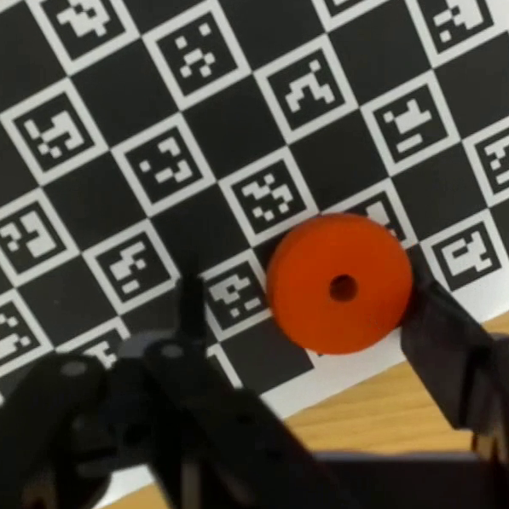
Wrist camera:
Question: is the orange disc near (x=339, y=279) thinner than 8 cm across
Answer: Yes

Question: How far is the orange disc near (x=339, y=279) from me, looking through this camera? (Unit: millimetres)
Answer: The range from the camera to the orange disc near (x=339, y=279) is 162 mm.

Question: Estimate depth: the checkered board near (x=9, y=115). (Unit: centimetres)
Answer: The distance from the camera to the checkered board near (x=9, y=115) is 15.3 cm.

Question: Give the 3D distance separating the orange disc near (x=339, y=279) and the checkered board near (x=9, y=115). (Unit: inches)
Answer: The straight-line distance between the orange disc near (x=339, y=279) and the checkered board near (x=9, y=115) is 3.6 in.

